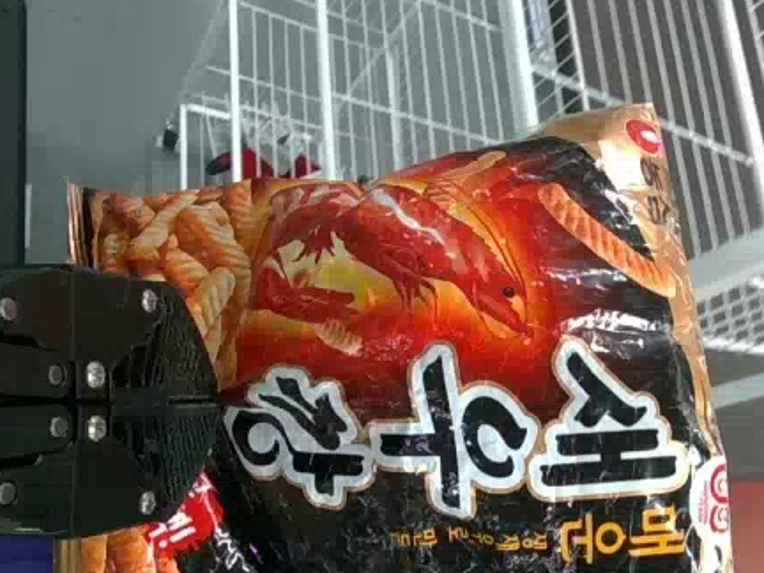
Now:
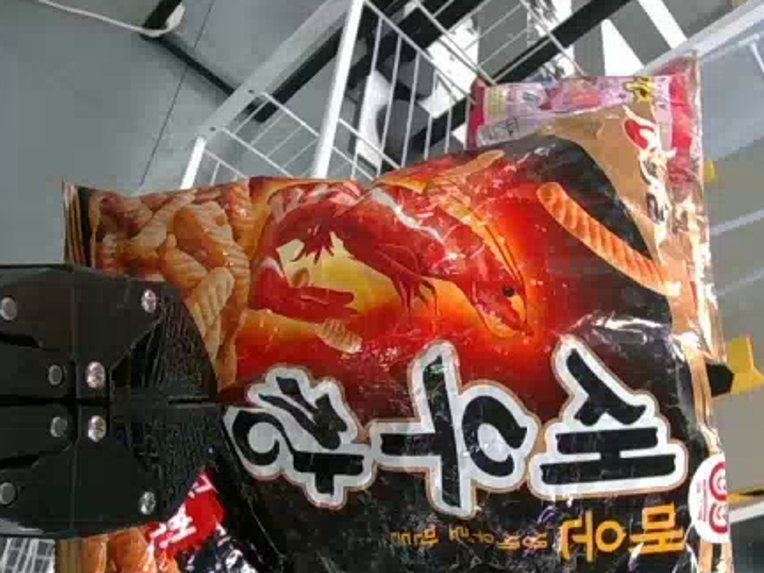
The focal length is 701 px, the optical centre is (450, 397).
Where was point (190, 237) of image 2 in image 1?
moved
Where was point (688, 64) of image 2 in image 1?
out of view
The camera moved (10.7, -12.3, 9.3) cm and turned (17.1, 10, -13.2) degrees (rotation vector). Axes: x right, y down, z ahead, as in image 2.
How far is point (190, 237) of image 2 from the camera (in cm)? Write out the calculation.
Match in image 1: it moved, so can't triangulate
Estimated depth ≈ 21.7 cm
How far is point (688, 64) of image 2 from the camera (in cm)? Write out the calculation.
Match in image 1: out of view, so can't triangulate
Estimated depth ≈ 65.0 cm
